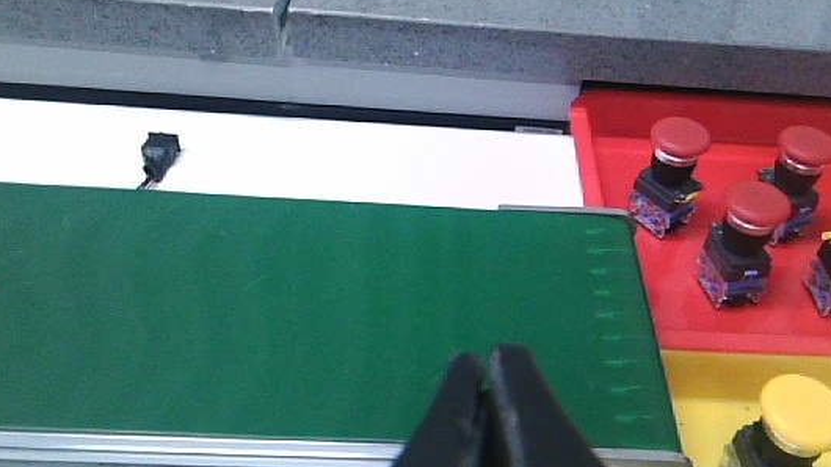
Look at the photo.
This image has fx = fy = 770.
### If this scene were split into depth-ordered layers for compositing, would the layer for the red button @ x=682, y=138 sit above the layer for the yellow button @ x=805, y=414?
No.

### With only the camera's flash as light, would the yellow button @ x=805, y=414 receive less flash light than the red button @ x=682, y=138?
No.

